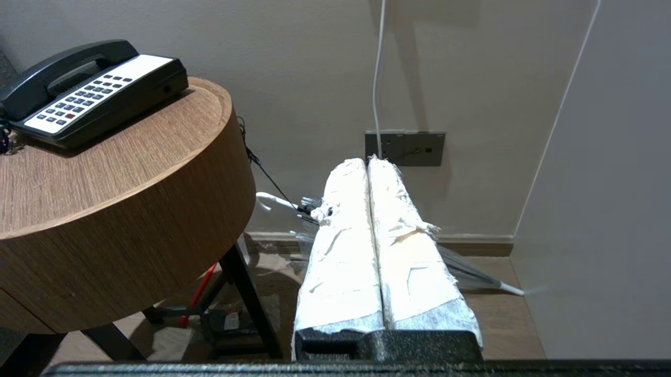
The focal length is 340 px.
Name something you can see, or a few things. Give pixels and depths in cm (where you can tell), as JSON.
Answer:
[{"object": "table", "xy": [121, 230], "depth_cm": 34.8}, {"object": "handset", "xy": [63, 65], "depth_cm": 47.9}, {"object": "folded clear umbrella", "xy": [472, 275]}]

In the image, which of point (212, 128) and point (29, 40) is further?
point (29, 40)

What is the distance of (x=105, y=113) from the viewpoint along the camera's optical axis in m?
0.45

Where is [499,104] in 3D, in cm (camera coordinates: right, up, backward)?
(33.2, 17.3, -67.9)

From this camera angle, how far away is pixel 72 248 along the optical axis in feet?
1.08

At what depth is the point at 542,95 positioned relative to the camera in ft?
2.15

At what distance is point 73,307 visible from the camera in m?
0.38

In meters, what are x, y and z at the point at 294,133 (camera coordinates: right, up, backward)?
(-0.095, 0.128, -0.769)

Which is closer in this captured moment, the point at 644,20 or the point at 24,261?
the point at 24,261

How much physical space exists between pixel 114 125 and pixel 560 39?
73.1 cm

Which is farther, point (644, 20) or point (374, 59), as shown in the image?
point (374, 59)

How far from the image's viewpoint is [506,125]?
710mm

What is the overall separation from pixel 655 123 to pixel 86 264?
0.71 meters

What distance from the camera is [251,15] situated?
60.1cm

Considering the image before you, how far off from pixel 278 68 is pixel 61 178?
1.348 ft

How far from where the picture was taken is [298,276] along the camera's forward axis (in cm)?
101.4

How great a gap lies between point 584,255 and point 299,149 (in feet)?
2.00

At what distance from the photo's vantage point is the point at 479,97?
2.197 feet
